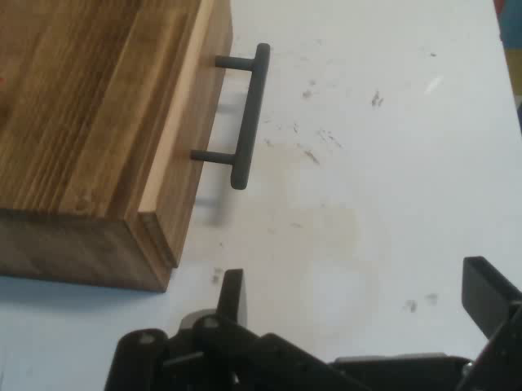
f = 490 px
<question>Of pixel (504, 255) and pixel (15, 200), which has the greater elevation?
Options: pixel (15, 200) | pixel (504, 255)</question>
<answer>pixel (15, 200)</answer>
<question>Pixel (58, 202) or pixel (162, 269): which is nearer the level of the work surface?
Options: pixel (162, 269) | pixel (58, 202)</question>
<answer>pixel (162, 269)</answer>
